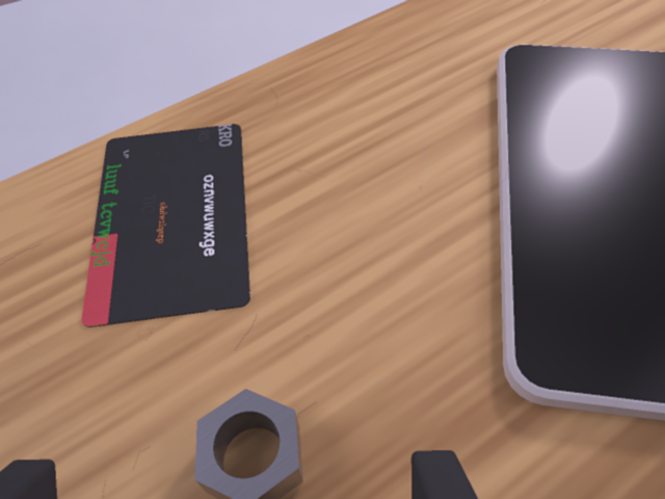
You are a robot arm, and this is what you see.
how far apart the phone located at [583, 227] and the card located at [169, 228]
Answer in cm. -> 14.0 centimeters
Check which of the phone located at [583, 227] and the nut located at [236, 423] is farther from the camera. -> the phone
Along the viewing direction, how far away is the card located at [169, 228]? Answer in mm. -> 205 millimeters
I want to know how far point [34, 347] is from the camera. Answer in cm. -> 18.0 centimeters
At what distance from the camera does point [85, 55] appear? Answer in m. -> 0.268 meters
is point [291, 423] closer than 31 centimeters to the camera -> yes
